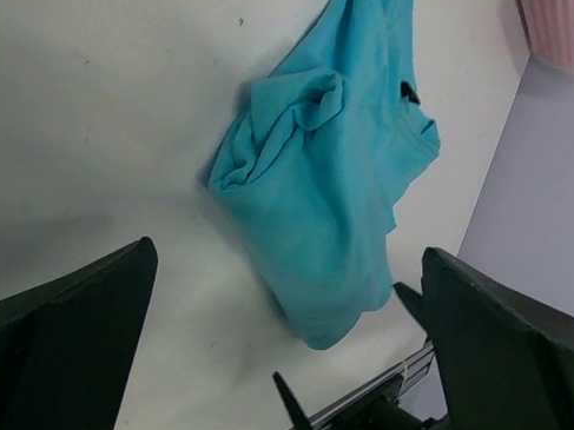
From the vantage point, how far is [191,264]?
23.8cm

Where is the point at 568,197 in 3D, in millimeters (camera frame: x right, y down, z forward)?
(451, -28, 715)

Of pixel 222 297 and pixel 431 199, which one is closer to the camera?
pixel 222 297

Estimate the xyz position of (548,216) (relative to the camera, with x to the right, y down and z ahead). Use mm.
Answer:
(426, 2, 731)

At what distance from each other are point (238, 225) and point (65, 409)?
0.129 metres

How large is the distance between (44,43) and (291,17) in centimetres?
12.6

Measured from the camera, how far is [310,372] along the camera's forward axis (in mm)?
410

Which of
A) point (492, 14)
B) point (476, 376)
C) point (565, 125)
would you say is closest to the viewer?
point (476, 376)

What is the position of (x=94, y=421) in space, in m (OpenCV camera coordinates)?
(-0.046, 0.049, 0.113)

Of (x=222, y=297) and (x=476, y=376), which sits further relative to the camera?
(x=222, y=297)

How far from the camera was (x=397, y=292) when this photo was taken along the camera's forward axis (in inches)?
10.98

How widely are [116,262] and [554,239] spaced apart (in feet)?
2.518

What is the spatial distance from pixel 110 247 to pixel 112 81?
0.223ft

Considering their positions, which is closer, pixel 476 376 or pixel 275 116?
pixel 476 376

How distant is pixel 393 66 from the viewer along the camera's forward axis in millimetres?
302

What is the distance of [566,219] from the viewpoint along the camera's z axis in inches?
28.18

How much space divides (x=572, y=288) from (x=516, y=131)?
0.885 ft

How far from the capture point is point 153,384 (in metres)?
0.247

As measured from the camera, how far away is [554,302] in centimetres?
72.3

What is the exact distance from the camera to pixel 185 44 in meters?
0.188

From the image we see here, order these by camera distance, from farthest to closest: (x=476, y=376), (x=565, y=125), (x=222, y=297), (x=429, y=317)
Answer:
1. (x=565, y=125)
2. (x=222, y=297)
3. (x=429, y=317)
4. (x=476, y=376)

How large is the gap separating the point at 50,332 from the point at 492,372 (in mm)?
88

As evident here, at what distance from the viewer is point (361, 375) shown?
0.530 meters
